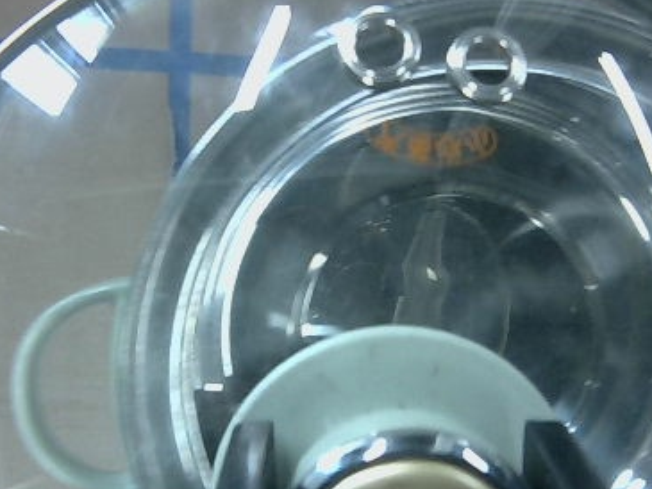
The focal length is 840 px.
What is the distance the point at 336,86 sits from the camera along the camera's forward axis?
199mm

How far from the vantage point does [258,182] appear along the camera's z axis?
203 millimetres

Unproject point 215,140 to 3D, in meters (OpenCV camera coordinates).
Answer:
(-0.026, -0.025, 0.200)

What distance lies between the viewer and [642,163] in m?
0.204

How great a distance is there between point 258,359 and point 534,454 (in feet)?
0.270

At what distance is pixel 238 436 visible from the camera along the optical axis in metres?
0.147

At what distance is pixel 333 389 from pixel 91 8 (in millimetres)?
106

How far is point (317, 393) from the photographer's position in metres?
0.154

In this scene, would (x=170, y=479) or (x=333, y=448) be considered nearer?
(x=333, y=448)

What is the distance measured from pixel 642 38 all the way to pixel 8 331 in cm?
29.5

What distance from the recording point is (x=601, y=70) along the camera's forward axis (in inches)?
7.89

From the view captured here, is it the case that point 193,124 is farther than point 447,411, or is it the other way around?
point 193,124

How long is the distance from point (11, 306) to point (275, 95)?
228 millimetres

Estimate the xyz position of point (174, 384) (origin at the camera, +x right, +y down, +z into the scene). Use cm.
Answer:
(-3.8, 3.5, 20.7)

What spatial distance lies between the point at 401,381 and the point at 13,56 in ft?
0.382

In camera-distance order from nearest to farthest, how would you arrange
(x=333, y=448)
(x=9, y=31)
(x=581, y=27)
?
1. (x=333, y=448)
2. (x=581, y=27)
3. (x=9, y=31)

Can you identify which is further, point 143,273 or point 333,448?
point 143,273

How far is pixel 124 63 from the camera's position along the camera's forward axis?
37.1cm

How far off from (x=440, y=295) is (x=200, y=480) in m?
0.076

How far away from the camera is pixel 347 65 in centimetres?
19.8

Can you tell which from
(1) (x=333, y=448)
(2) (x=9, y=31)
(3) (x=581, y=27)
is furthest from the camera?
(2) (x=9, y=31)

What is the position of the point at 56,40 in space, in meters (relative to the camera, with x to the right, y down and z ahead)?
(-0.062, -0.047, 0.195)

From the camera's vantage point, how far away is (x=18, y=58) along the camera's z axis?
0.638 ft
